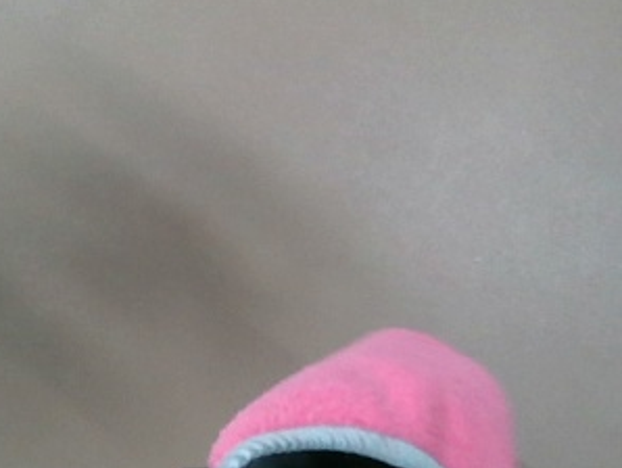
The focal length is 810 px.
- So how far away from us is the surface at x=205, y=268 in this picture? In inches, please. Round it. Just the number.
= 24
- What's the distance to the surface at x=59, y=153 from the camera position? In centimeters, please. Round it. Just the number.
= 66
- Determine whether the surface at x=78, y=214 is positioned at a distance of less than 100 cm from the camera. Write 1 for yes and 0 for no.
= 1
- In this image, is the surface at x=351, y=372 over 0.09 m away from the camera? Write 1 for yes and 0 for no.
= 1
